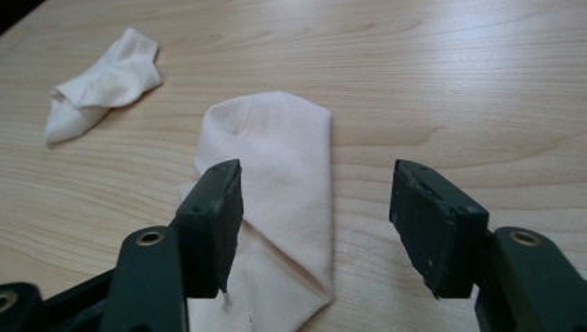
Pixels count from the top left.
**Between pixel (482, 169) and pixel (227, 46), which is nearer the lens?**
Pixel (482, 169)

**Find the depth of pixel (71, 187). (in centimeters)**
20.6 cm

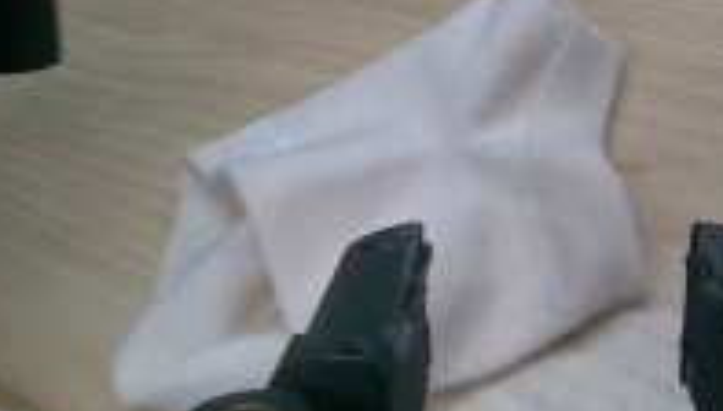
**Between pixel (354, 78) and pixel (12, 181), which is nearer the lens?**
Pixel (354, 78)

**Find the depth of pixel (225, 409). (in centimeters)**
7.4 cm

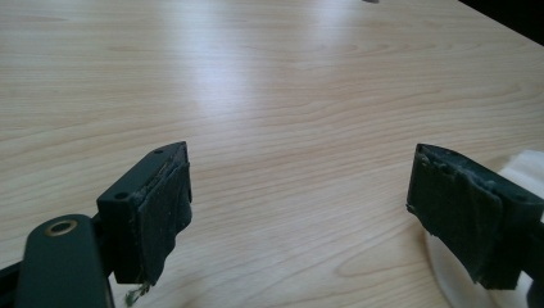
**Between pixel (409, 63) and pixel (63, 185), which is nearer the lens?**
Pixel (63, 185)

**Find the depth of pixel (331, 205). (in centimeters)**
16.7 cm

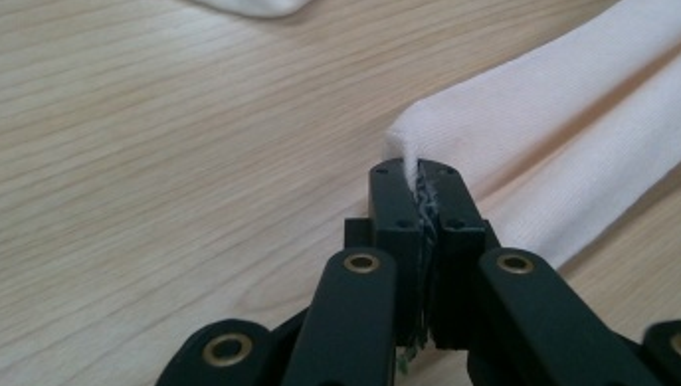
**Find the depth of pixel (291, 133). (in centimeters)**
13.6 cm

